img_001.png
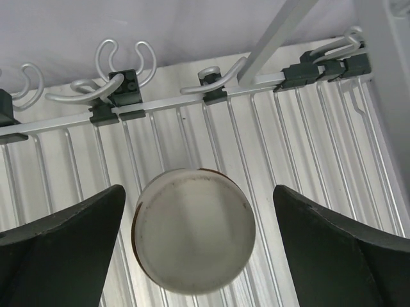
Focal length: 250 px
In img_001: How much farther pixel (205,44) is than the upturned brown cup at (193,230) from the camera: 5.1 inches.
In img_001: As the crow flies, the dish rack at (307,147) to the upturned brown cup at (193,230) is 8.1 inches.
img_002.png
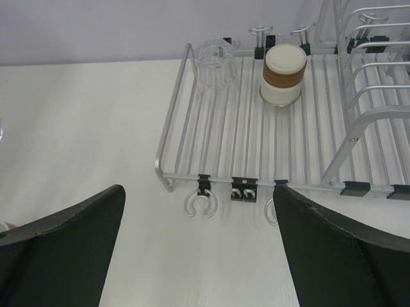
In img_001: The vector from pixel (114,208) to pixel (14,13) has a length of 5.7 inches.
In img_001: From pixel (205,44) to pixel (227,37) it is 0.9 inches.
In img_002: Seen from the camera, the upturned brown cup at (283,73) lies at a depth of 15.8 inches.
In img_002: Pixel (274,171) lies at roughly 17.5 inches from the camera.
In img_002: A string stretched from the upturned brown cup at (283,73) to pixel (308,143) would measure 5.6 inches.
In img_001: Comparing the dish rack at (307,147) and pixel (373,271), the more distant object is the dish rack at (307,147).
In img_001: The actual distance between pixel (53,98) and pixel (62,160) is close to 4.9 inches.
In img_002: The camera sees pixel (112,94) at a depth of 24.1 inches.
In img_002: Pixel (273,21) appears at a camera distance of 20.7 inches.
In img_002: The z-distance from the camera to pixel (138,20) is 22.2 inches.
